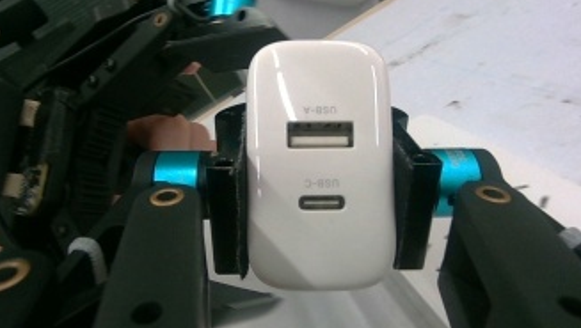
**The surface at (510, 169): more than 100mm from the lens or not?
(A) Yes
(B) No**
A

**Less than 40mm between the lens and the white USB charger at pixel (318, 174)?
(A) Yes
(B) No**
B

**How far away does the surface at (530, 194) sit from the point where this was shot?
(A) 563mm
(B) 182mm
(C) 990mm
(D) 320mm**
B

**Is it the case that the surface at (25, 93) lies farther from the camera than the surface at (493, 213)?
(A) No
(B) Yes**
B

**closer one? the surface at (25, 247) / the surface at (448, 78)
(A) the surface at (25, 247)
(B) the surface at (448, 78)**
A

**how far is it the white USB charger at pixel (318, 174) to the surface at (267, 197)
(A) 13mm
(B) 26mm**
A

**Estimate, in the real 3D scene, the distance from the surface at (25, 93) to the surface at (530, 194).
(A) 220mm
(B) 104mm**
A

